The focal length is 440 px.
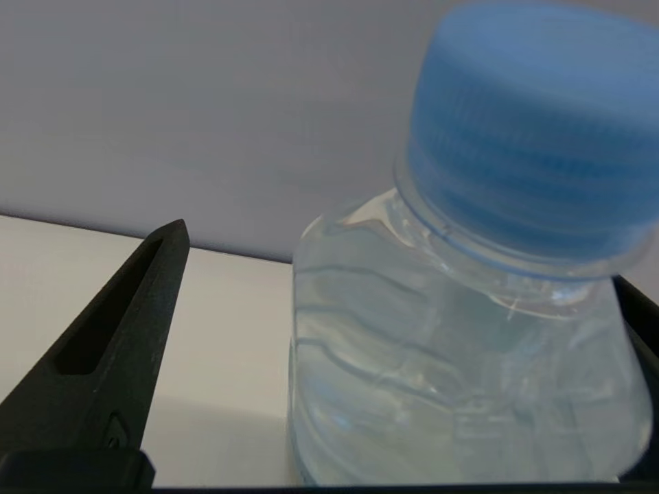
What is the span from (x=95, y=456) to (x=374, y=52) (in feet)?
0.54

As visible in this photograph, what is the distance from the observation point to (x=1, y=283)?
0.23 m

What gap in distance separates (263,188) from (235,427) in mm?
116

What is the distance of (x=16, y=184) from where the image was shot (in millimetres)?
250

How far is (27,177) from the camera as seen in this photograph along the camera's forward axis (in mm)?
245

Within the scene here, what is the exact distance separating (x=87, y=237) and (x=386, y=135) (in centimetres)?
18.5

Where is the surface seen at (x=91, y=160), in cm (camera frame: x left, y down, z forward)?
(12.5, -4.6, 23.1)

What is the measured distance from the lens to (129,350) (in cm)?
8.1

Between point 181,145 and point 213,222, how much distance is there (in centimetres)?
5.0

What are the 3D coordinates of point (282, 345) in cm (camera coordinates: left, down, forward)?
(2.4, 5.0, 22.2)

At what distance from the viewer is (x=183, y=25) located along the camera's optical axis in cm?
17.7

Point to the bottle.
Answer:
(465,371)

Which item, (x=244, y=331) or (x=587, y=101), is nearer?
(x=587, y=101)

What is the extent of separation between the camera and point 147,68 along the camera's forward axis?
19.2 centimetres

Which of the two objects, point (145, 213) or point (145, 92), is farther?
point (145, 213)

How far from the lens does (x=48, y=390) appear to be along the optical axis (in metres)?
0.07

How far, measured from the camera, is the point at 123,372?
0.08 m

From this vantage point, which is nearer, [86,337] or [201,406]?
[86,337]
